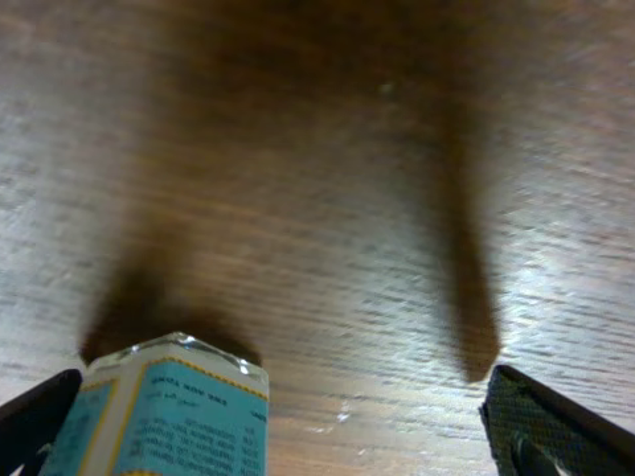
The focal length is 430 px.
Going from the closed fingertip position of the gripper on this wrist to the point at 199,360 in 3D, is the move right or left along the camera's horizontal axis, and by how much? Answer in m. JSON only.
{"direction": "left", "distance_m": 0.018}

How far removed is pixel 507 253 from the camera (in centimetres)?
8.4

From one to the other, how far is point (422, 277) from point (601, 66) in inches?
1.74

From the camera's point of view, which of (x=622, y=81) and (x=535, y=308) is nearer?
(x=622, y=81)

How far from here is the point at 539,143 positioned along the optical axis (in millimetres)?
71

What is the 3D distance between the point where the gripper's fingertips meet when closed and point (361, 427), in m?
0.031

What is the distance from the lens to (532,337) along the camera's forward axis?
0.097m

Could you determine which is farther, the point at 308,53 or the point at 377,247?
the point at 377,247

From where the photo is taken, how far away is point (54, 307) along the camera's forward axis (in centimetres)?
8.5

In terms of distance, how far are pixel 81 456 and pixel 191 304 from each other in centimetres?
3.3

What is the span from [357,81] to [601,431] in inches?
2.52

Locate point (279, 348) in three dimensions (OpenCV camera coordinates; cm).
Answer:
(-0.9, 2.5, 9.5)

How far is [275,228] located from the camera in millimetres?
78

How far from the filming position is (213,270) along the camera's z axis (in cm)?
8.2

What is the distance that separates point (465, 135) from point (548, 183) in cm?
1.9

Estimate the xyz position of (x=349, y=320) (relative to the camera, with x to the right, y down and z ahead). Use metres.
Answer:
(0.007, 0.018, 0.092)

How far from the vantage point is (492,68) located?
0.210ft

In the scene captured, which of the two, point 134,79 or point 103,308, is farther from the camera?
point 103,308

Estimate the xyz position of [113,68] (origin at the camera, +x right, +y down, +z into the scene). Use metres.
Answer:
(-0.030, -0.025, 0.061)

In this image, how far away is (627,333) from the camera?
0.321 feet

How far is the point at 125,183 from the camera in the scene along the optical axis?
71 millimetres

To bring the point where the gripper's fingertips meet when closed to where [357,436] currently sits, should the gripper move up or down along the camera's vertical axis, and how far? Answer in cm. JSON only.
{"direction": "down", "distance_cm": 2.0}

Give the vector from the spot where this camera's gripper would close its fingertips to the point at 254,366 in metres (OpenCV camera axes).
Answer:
(-0.008, -0.005, 0.002)

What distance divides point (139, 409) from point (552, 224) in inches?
3.21
